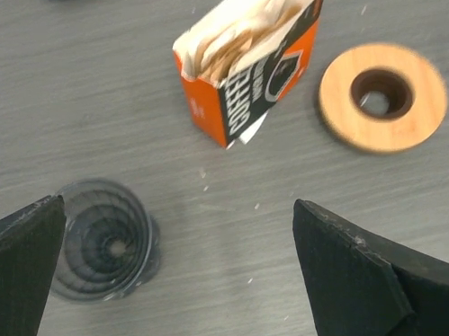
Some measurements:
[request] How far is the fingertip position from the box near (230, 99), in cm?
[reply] Around 20.5 cm to the box near (230, 99).
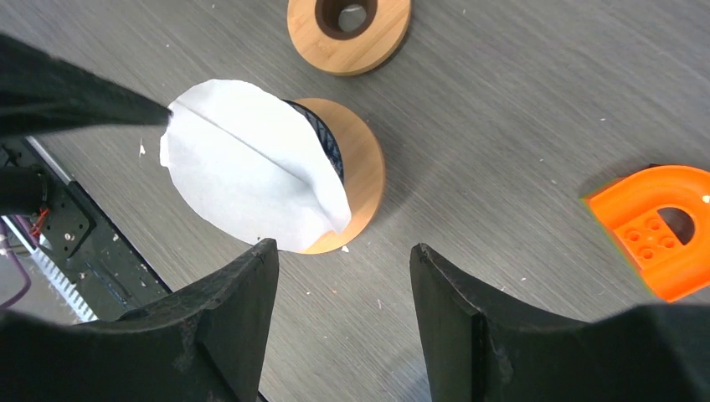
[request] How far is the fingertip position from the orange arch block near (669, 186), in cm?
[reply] Around 27.5 cm to the orange arch block near (669, 186).
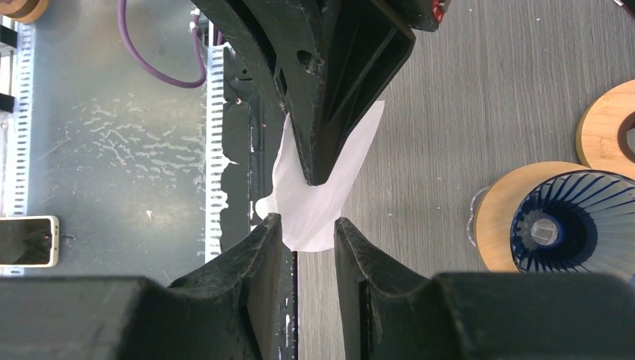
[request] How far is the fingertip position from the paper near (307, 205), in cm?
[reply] Around 2.7 cm to the paper near (307, 205).
